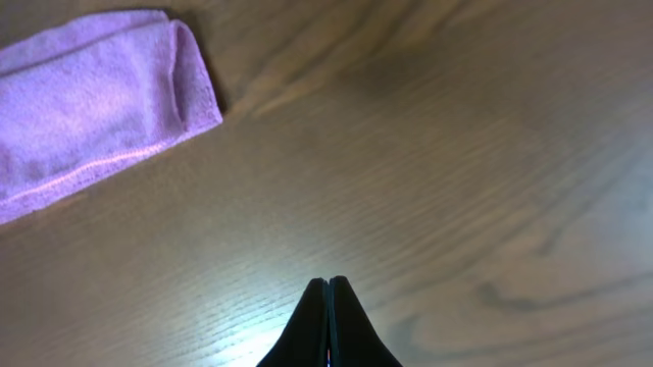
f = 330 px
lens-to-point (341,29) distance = 23.7 cm
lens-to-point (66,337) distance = 24.6 cm
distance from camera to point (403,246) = 23.9 cm
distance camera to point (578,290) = 23.8 cm
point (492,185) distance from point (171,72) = 23.1 cm
